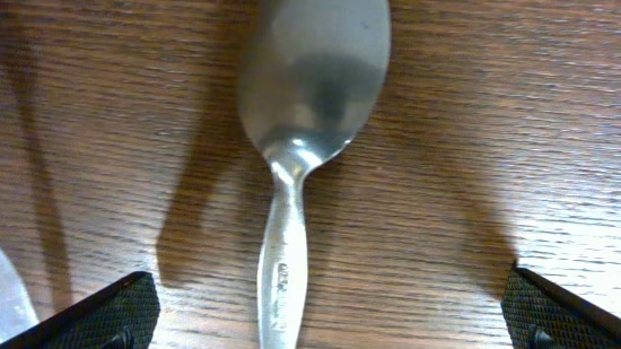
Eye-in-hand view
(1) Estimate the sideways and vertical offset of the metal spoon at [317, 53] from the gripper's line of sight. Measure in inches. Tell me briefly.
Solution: 0.1in left and 2.3in up, then it's aligned.
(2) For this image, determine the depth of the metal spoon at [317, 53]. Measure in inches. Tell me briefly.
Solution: The metal spoon at [317, 53] sits about 2.8in away.
